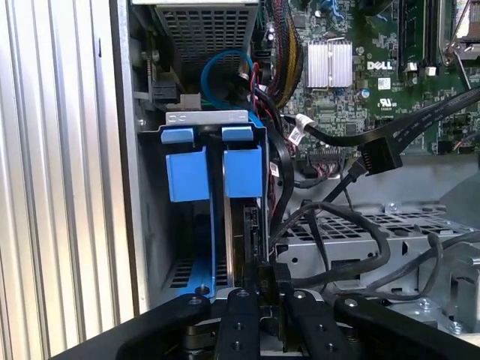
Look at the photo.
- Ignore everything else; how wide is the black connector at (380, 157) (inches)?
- 0.5 inches.
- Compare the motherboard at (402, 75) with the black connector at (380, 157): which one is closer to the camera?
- The black connector.
